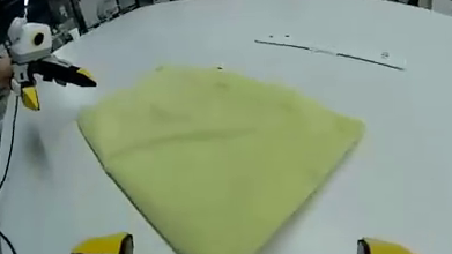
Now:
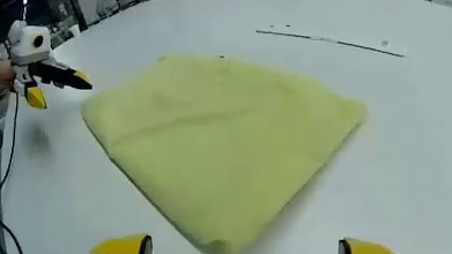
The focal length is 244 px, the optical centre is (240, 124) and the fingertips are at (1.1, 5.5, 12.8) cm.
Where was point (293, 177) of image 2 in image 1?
[289, 197]
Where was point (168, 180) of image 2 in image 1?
[164, 197]
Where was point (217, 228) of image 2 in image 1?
[211, 249]
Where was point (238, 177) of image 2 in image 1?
[234, 197]
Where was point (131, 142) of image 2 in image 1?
[128, 156]
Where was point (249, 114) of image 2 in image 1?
[246, 131]
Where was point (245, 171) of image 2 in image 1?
[241, 191]
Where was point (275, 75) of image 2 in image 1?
[273, 89]
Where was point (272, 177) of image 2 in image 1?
[267, 198]
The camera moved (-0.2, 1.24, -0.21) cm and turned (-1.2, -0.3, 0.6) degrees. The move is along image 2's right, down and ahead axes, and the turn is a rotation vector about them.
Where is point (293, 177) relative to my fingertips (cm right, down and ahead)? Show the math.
Same point in image 1: (289, 197)
Lens distortion: too large to triangulate
Depth ~ 17.9 cm
Right of the camera ~ 4.0 cm
Down from the camera ~ 4.0 cm
From the fingertips = (right, down, depth) - fingertips = (4.0, 4.0, 17.9) - (1.1, 5.5, 12.8) = (2.9, -1.5, 5.1) cm
If I closed now, would that point be between the fingertips? no
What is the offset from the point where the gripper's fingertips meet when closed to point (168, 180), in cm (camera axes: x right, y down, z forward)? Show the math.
Same point in image 1: (164, 197)
Lens distortion: too large to triangulate
Depth ~ 20.7 cm
Right of the camera ~ -6.5 cm
Down from the camera ~ 5.0 cm
From the fingertips = (right, down, depth) - fingertips = (-6.5, 5.0, 20.7) - (1.1, 5.5, 12.8) = (-7.6, -0.5, 7.9) cm
If I closed now, would that point be between the fingertips? no
